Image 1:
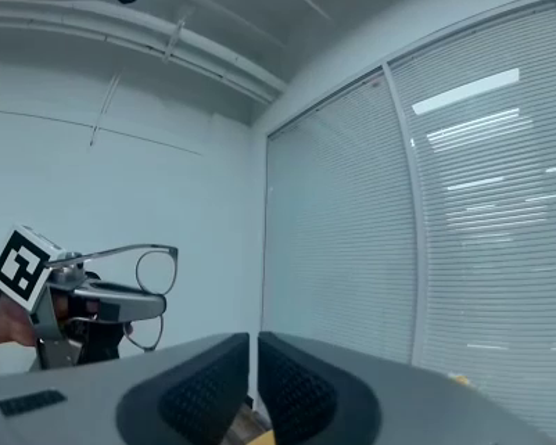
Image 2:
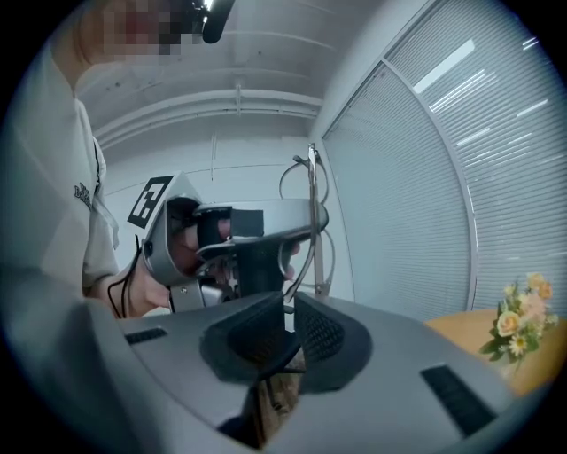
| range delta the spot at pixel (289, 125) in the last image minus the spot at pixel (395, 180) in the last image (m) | 0.99 |
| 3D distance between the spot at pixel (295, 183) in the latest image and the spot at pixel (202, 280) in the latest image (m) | 1.60 |
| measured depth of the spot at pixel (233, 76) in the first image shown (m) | 1.52 |
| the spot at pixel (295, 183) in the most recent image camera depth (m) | 1.60 |
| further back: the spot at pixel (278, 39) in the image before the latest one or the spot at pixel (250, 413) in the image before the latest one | spot at pixel (278, 39) in the image before the latest one |
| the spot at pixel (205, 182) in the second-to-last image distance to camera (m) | 1.65 |
